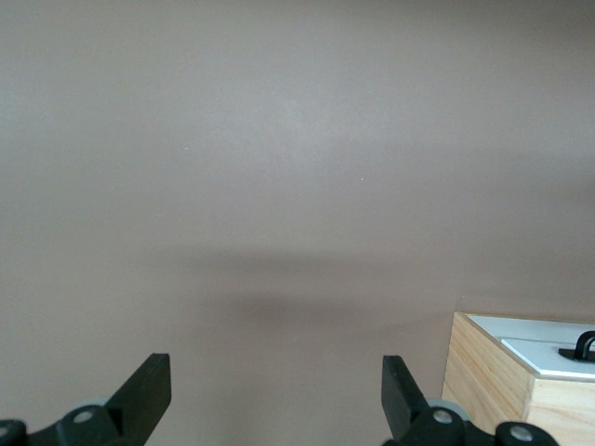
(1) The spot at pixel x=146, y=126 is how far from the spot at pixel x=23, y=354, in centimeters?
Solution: around 42 centimeters
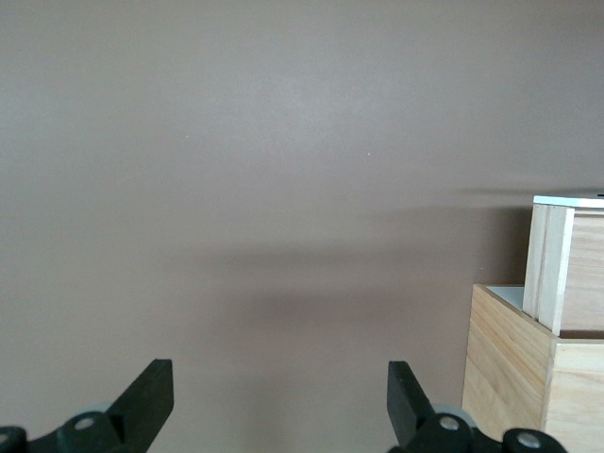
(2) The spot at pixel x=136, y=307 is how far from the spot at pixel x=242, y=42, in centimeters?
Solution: around 44 centimeters
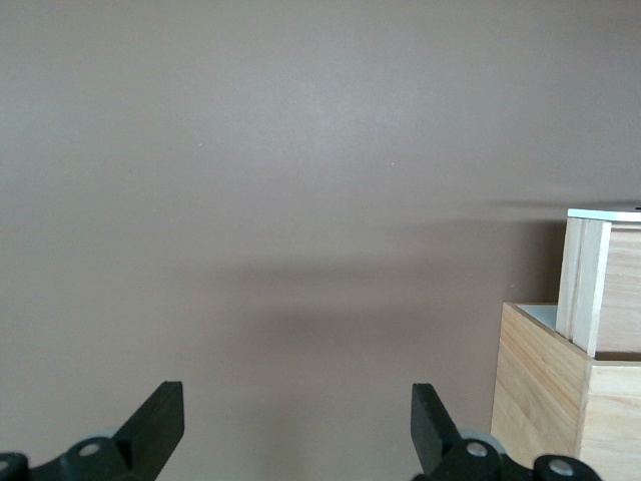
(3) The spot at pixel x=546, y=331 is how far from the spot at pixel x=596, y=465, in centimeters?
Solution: around 14 centimeters
